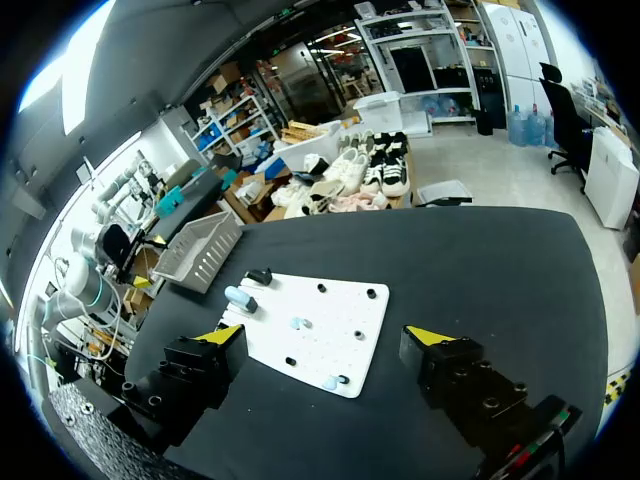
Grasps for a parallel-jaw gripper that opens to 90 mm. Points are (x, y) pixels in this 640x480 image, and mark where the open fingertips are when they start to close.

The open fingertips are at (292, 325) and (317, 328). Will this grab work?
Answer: Yes

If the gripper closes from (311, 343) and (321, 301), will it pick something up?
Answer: No

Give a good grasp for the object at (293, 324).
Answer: [[300, 349], [309, 307]]

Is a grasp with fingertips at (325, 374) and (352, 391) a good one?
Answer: Yes

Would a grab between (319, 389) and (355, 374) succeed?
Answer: Yes

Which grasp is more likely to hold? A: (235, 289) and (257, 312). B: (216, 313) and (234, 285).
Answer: A

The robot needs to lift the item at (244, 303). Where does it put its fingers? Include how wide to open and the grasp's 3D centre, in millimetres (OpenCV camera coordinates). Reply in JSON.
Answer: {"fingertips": [[238, 312], [249, 290]], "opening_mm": 45, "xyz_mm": [-138, 87, 337]}

